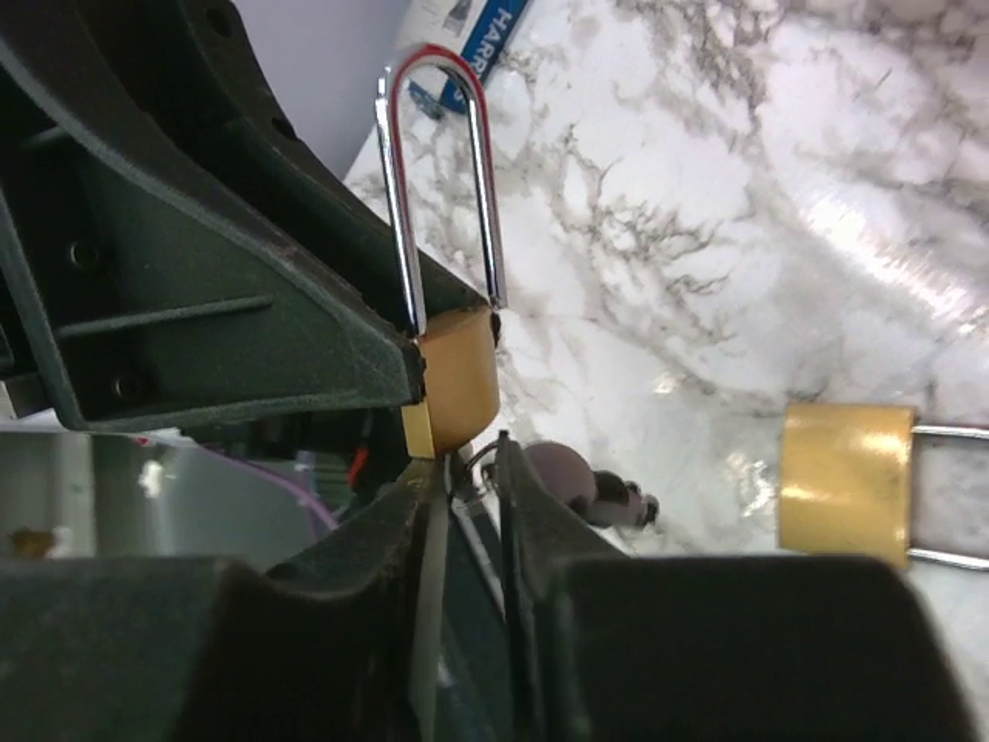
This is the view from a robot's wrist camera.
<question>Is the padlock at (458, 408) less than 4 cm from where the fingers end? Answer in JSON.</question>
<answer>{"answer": true}</answer>
